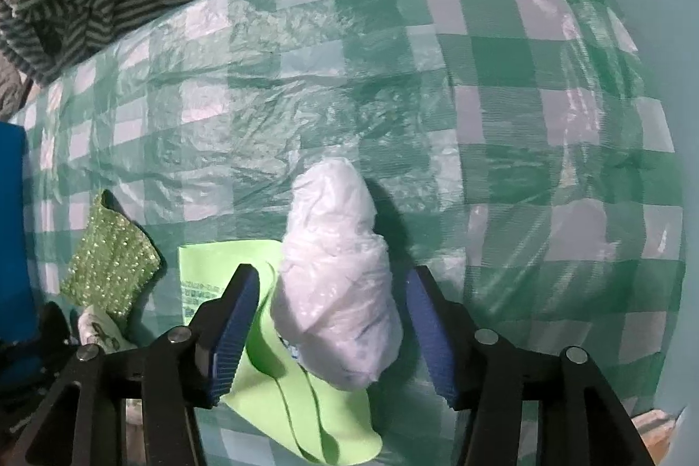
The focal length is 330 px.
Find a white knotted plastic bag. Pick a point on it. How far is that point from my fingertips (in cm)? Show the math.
Where the fingertips would meet: pixel (334, 281), depth: about 12.9 cm
White knotted plastic bag: pixel (334, 310), depth: about 11.1 cm
Forward = object depth - fingertip depth = 11.1 - 12.9 = -1.8 cm
Right of the fingertips: about 0.0 cm
Down from the fingertips: about 0.6 cm
Distance = sqrt(forward^2 + right^2 + down^2) = sqrt((-1.8)^2 + 0.0^2 + 0.6^2) = 1.9 cm
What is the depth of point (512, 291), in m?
0.130
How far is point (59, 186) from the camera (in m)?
0.219
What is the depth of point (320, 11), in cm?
16.8
